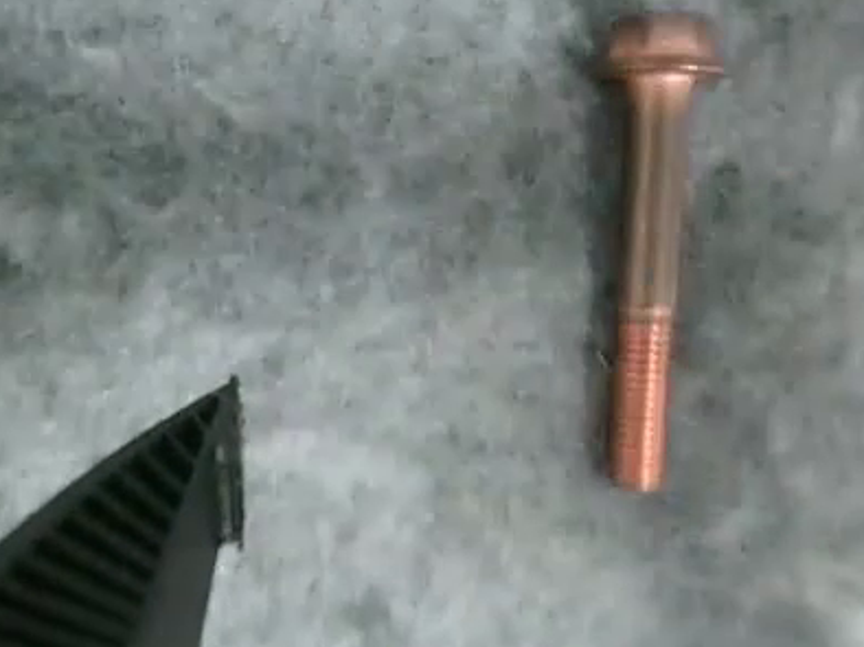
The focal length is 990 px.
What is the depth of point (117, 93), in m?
0.144
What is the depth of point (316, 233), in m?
0.150
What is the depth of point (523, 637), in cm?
15.5
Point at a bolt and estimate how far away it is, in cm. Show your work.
Position in the image: (652, 257)
Endpoints: (661, 14), (666, 459)
Apparent span = sqrt((666 - 661)**2 + (459 - 14)**2) = 445 px
True span ~ 7.0 cm
Depth = focal length * true span / apparent span = 990 * 7.0 / 445 = 15.6 cm
